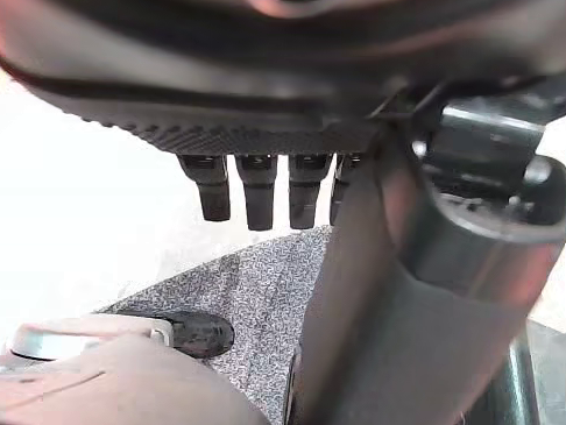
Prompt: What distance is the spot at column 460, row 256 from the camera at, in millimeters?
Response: Estimated at 55 mm.

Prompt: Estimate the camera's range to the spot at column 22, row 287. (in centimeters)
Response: 56 cm, roughly.

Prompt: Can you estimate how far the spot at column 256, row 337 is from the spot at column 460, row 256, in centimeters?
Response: About 62 cm, straight-line.

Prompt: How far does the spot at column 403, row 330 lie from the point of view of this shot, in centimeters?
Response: Maybe 7 cm.

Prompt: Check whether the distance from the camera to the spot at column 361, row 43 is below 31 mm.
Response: No

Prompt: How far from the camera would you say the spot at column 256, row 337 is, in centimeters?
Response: About 63 cm.

